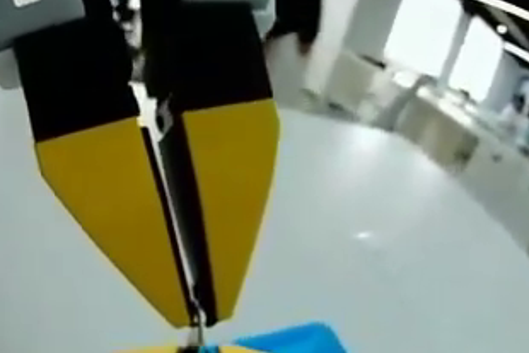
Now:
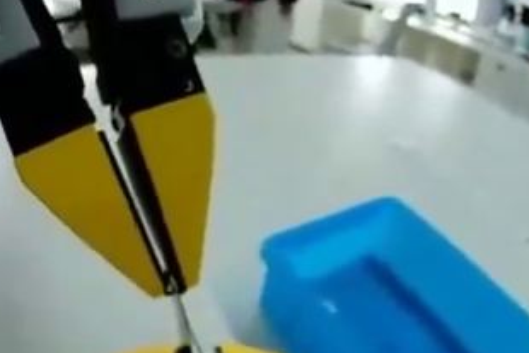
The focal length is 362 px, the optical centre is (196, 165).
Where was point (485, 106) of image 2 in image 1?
[466, 207]
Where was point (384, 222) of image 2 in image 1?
[314, 340]
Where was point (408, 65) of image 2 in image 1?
[401, 145]
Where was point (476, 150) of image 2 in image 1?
[442, 259]
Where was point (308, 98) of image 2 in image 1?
[289, 167]
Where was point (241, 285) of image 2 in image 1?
out of view
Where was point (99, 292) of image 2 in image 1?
[32, 341]
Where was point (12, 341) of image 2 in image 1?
out of view
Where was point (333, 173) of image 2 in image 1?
[288, 262]
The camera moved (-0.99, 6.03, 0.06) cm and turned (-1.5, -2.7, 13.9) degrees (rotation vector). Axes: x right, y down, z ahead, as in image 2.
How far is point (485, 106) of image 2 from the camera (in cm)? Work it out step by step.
Match in image 1: (466, 207)
Lens distortion: too large to triangulate
Estimated depth ≈ 66.7 cm
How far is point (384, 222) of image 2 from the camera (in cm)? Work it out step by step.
Match in image 1: (314, 340)
Lens distortion: too large to triangulate
Estimated depth ≈ 25.0 cm
